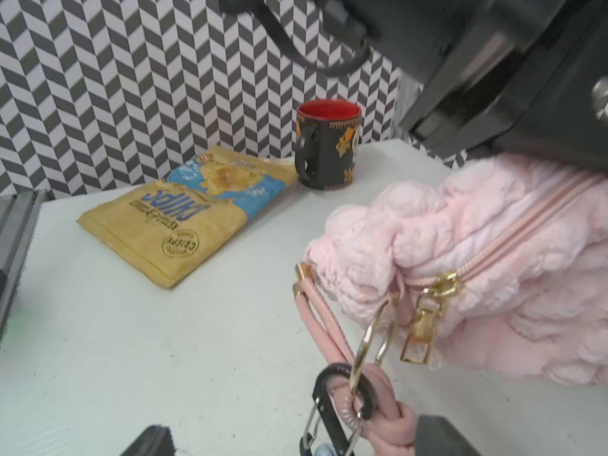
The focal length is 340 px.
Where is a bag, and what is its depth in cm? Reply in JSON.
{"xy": [174, 219], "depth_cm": 44.1}
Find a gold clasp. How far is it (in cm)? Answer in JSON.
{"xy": [433, 297], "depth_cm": 13.3}
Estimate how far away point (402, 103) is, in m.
0.67
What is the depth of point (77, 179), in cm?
56.8
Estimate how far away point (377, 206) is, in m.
0.15
